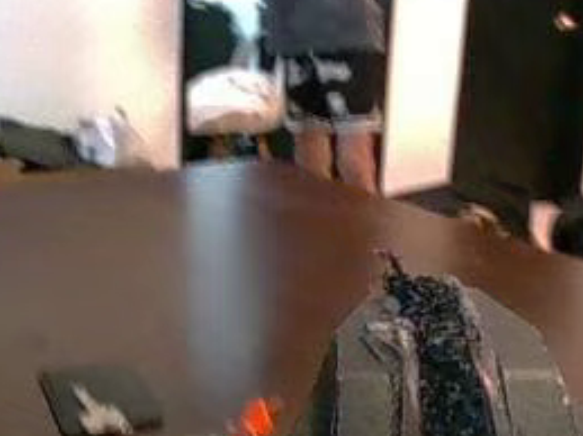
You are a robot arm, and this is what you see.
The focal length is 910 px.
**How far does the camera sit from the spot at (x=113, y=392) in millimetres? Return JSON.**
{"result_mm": 619}

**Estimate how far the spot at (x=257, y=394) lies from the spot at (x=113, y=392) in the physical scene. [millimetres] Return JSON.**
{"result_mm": 97}

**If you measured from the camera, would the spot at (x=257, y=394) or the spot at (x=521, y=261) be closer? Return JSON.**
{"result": "spot at (x=257, y=394)"}

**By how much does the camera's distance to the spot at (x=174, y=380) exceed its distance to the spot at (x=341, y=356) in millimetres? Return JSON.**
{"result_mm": 544}

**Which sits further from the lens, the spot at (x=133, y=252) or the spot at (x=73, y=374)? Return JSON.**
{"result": "spot at (x=133, y=252)"}

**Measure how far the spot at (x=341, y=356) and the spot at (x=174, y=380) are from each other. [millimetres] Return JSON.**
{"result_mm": 559}

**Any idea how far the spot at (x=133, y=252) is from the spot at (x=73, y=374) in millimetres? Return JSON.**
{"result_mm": 282}

